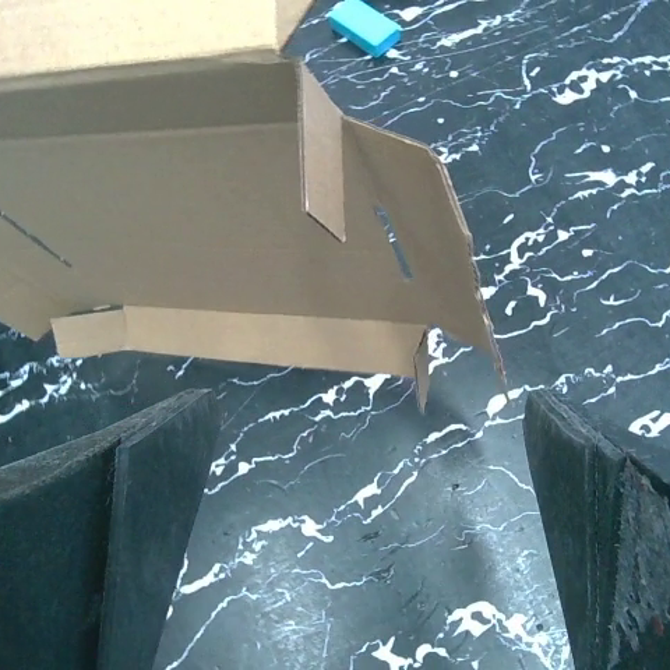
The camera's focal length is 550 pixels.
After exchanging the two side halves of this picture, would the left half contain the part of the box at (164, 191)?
no
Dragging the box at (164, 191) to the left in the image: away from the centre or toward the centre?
away from the centre
